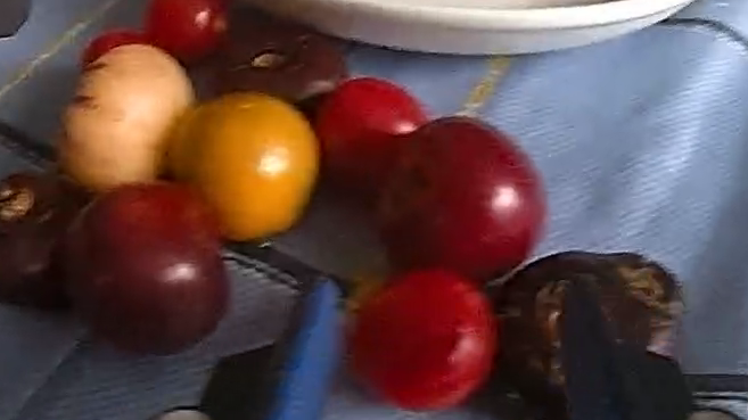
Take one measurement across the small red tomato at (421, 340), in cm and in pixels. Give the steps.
Real size ≈ 2.9 cm
Edges: (421, 272), (421, 411)
Apparent size = 411 - 272 = 139 px
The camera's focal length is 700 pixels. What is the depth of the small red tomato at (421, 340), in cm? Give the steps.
Distance from the camera = focal length · real size / apparent size = 700 · 2.9 / 139 = 14.6 cm
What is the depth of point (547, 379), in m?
0.136
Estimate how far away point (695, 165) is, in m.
0.211
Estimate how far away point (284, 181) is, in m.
0.166
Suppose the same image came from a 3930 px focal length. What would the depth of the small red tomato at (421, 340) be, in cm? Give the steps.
Distance from the camera = focal length · real size / apparent size = 3930 · 2.9 / 139 = 82.0 cm
